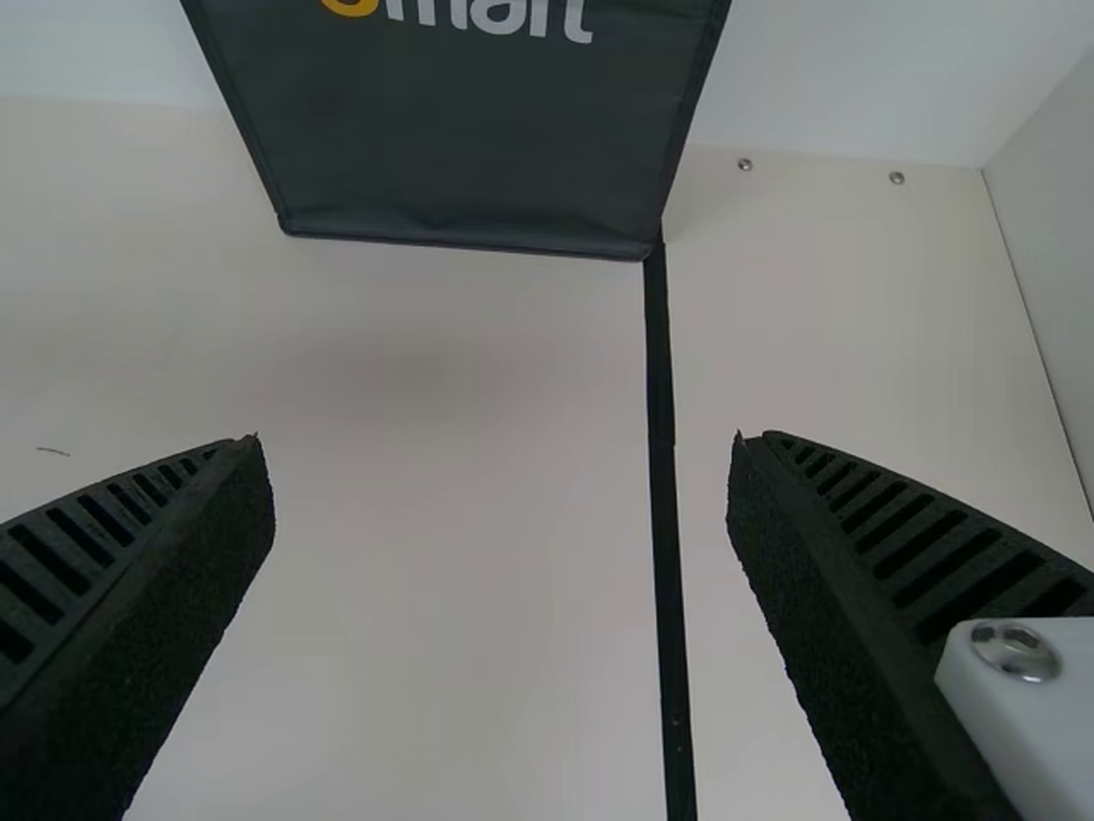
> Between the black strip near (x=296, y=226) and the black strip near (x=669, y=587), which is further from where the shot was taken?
the black strip near (x=296, y=226)
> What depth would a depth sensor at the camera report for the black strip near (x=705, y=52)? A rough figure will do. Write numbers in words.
thirty-eight centimetres
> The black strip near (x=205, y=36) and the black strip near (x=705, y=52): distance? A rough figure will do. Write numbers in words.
twenty-eight centimetres
